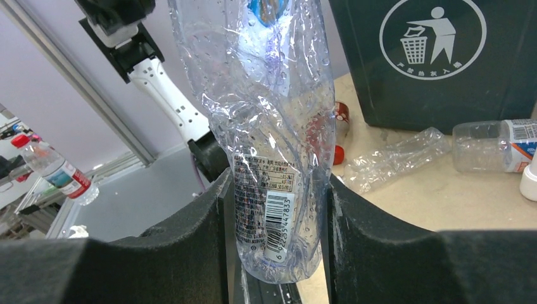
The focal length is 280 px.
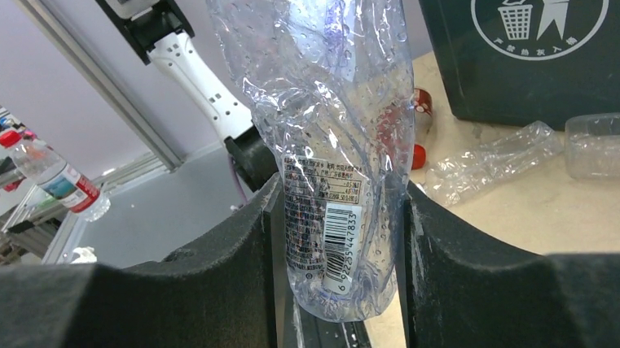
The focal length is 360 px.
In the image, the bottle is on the left.
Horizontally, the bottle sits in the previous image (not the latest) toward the left.
